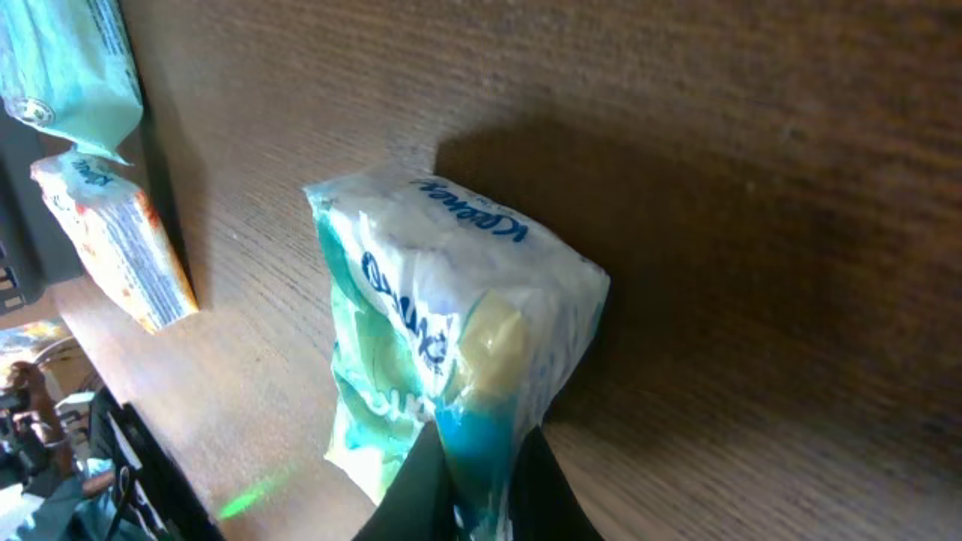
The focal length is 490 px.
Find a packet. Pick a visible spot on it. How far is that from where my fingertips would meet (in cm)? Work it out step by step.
Where the fingertips would meet: at (475, 448), depth ≈ 9.5 cm
Packet: at (101, 209), depth ≈ 18.9 cm
Ahead = object depth - fingertip depth = 18.9 - 9.5 = 9.4 cm
Right of the fingertips ≈ -14.7 cm
Down from the fingertips ≈ -5.8 cm
Total distance = √(ahead² + right² + down²) = √(9.4² + (-14.7)² + (-5.8)²) = 18.4 cm
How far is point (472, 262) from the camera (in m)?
0.075
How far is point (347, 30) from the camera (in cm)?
10.5
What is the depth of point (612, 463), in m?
0.093
